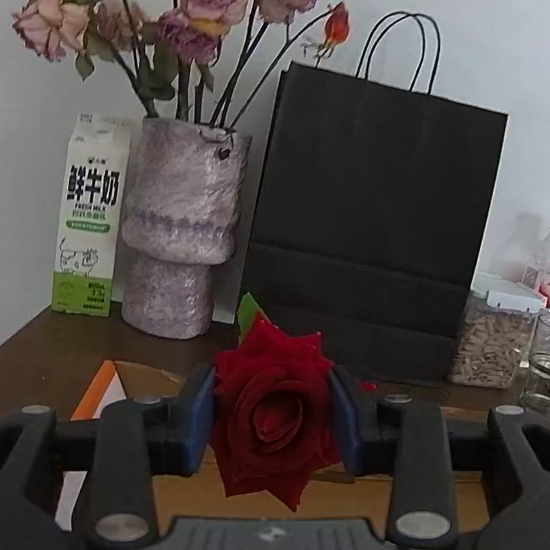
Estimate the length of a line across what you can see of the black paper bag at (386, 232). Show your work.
True span: about 24.9 cm
Edges: (257, 203), (477, 254)
Apparent span = sqrt((477 - 257)^2 + (254 - 203)^2) = 226 px
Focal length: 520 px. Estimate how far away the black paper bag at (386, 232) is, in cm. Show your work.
Distance from the camera = focal length * true span / apparent span = 520 * 24.9 / 226 = 57.3 cm
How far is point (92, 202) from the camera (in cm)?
55.3
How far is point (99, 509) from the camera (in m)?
0.061
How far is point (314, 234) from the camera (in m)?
0.548
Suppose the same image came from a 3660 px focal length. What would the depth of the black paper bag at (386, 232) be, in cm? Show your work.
Distance from the camera = focal length * true span / apparent span = 3660 * 24.9 / 226 = 403.2 cm
